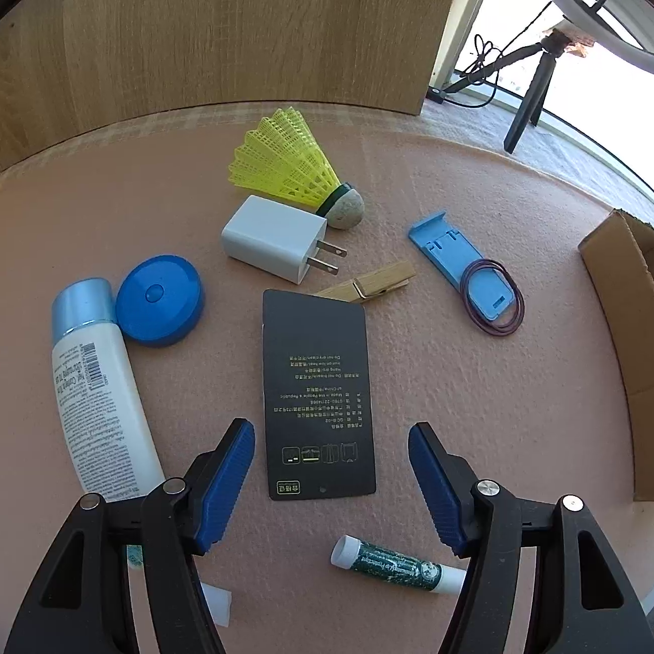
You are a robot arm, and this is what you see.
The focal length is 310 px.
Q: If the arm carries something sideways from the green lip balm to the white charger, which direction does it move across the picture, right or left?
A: left
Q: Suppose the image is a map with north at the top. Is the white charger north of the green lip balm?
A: yes
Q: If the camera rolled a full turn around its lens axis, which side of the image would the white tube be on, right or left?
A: left
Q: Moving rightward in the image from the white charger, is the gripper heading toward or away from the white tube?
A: away from
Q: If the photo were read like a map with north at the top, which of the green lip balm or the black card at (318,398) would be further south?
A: the green lip balm
